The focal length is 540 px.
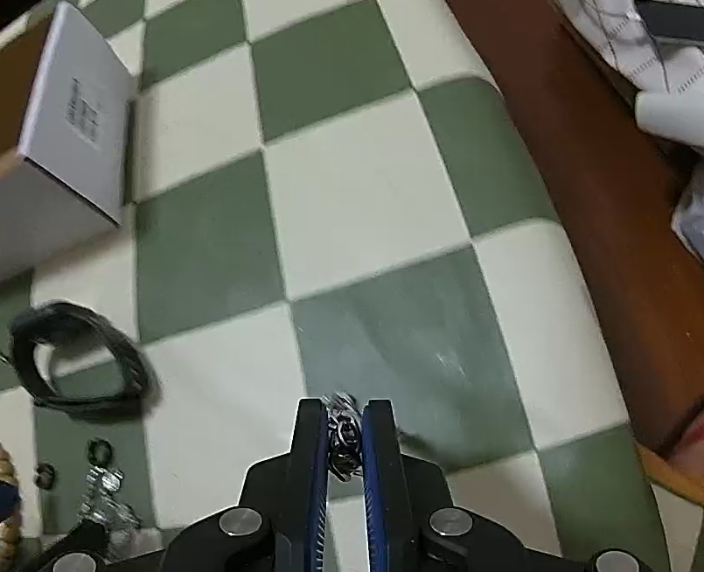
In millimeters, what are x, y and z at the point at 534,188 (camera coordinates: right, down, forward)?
(69, -37, 193)

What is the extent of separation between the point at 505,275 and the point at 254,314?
95mm

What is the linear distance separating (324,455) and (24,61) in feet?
0.962

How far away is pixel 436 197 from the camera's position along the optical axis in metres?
0.200

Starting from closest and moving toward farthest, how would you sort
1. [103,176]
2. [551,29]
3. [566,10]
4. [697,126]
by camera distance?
[103,176]
[697,126]
[566,10]
[551,29]

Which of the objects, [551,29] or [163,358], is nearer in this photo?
[163,358]

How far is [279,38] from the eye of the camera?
0.258m

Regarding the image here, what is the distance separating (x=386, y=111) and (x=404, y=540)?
0.184 metres

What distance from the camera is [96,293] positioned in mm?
236

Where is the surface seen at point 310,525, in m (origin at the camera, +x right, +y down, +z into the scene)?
(-0.006, 0.038, 0.080)

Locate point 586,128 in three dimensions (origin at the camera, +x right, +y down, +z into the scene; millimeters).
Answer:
(309, -206, 642)

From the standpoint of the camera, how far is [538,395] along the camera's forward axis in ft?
0.542

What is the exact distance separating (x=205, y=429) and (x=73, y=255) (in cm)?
12.5

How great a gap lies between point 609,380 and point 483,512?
0.060m

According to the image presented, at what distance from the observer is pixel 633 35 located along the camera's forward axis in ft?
1.538

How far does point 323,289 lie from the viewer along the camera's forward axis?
0.201 m

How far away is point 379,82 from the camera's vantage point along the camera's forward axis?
0.747 feet

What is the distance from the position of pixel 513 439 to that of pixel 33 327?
0.199m

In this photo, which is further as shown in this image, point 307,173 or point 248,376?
point 307,173

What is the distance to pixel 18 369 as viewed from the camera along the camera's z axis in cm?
21.1

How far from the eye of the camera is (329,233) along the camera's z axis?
209 millimetres

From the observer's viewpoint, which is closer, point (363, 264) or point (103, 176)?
point (363, 264)

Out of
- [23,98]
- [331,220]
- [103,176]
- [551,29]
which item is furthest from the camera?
[551,29]
